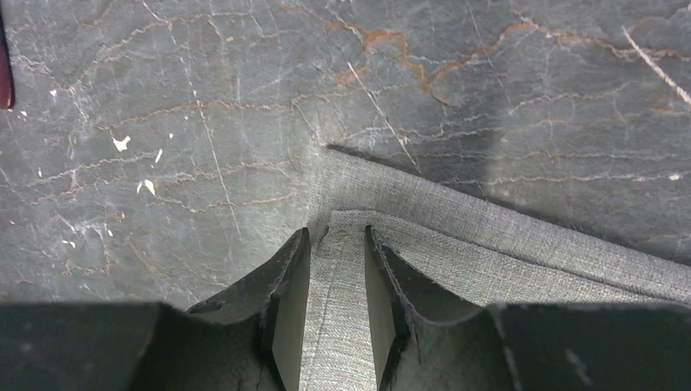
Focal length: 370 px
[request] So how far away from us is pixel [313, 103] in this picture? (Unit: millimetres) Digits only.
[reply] 149
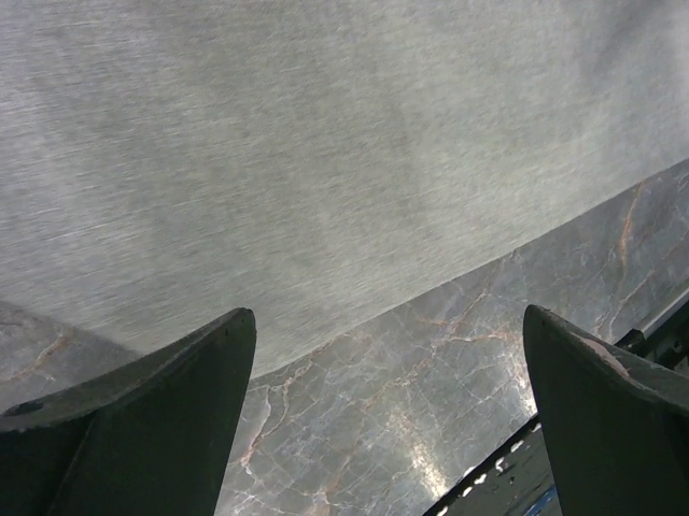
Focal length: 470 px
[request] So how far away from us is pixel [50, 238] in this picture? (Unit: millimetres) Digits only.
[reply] 184
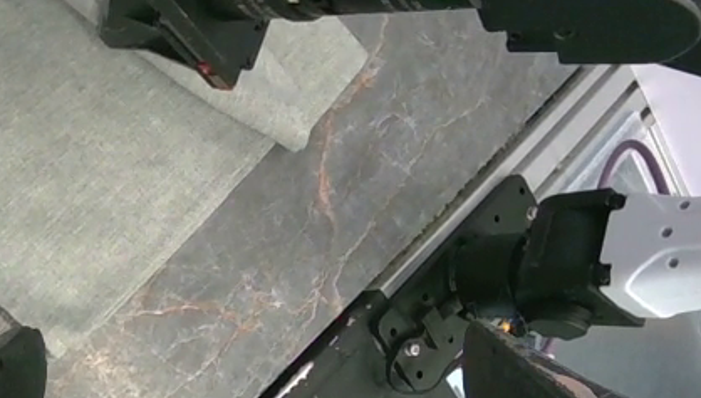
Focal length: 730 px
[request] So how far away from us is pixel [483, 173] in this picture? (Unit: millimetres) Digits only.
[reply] 614
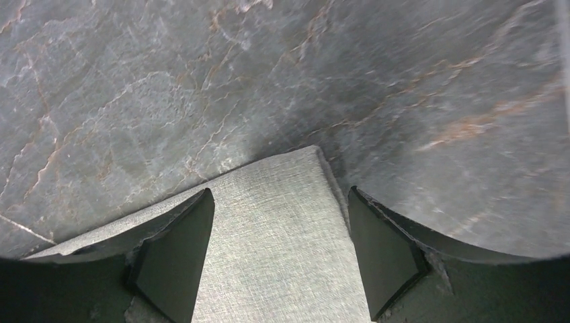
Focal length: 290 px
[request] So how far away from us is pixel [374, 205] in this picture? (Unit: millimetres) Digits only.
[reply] 117
